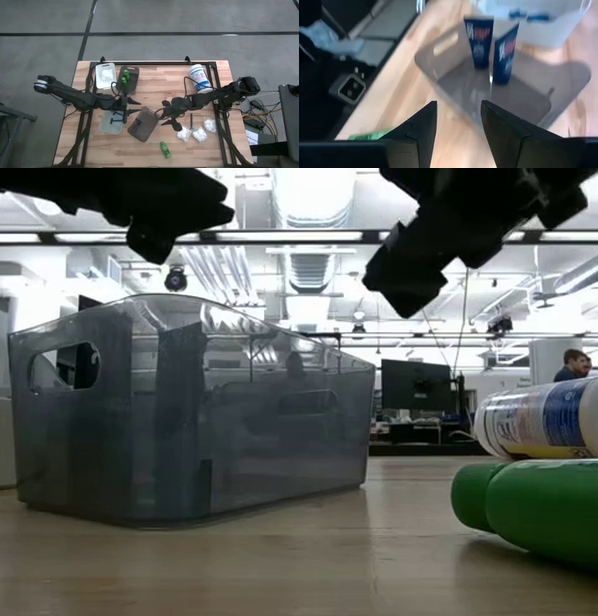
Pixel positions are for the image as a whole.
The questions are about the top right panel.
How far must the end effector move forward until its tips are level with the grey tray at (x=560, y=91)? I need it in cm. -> 9.8 centimetres in the pointing direction.
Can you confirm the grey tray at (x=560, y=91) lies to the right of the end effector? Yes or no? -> yes
